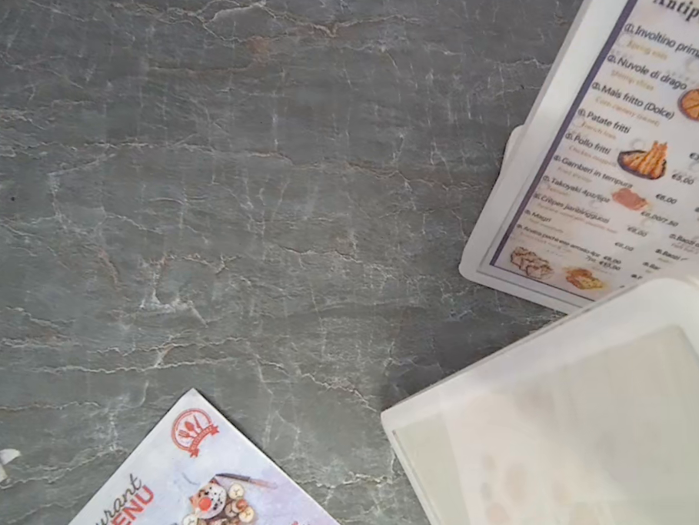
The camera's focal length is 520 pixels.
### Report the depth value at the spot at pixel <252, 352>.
31 cm

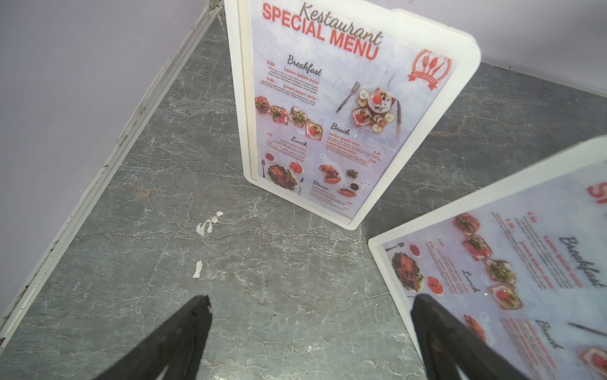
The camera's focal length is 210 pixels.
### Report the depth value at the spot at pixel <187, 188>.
30 cm

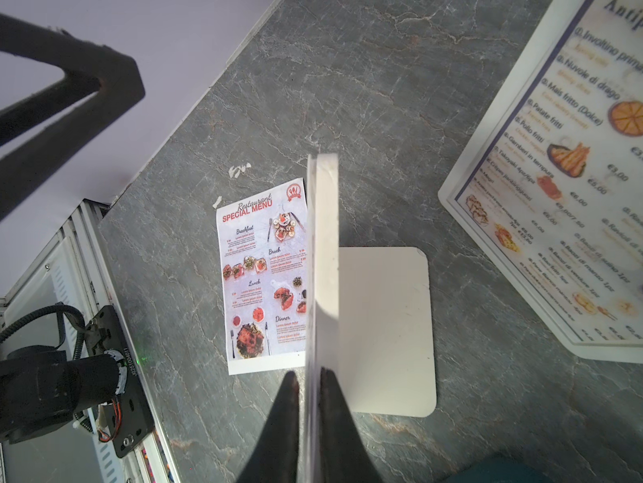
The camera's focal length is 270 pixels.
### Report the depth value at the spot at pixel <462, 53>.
30 cm

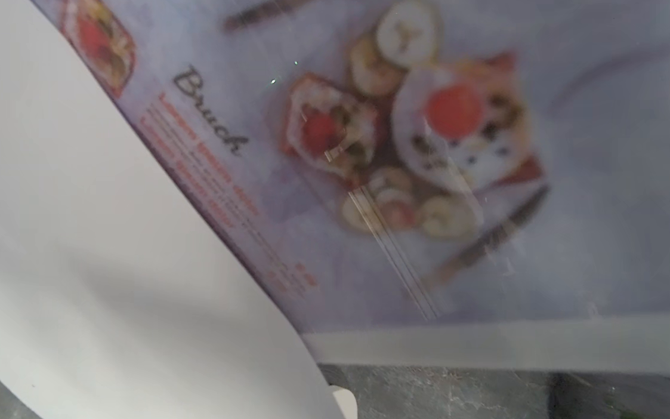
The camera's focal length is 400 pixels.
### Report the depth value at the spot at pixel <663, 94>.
5 cm

